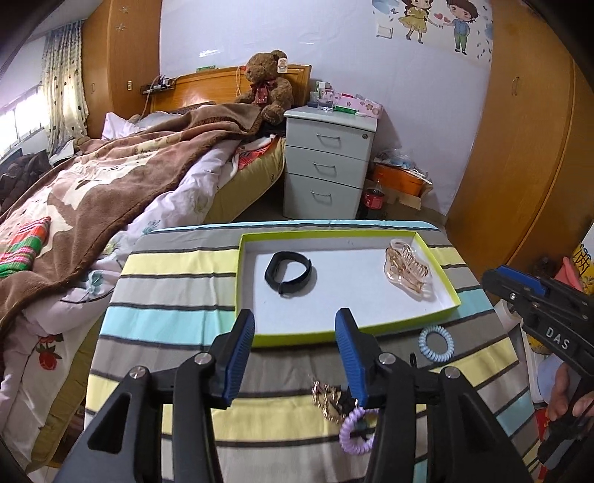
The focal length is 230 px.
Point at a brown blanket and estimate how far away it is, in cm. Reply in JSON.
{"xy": [116, 173], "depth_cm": 67.5}
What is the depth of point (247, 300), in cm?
26.8
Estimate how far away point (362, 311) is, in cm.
26.6
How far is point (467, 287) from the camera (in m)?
0.30
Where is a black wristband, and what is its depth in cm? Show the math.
Position in the image: (293, 285)
Endpoints: (269, 263), (307, 282)
Size in the image = √((307 - 269)² + (282 - 263)²) = 42 px
Real size ≈ 5.3 cm
Depth = focal length · real size / size in the image = 230 · 5.3 / 42 = 29.0 cm
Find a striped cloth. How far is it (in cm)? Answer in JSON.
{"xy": [174, 295], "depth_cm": 26.4}
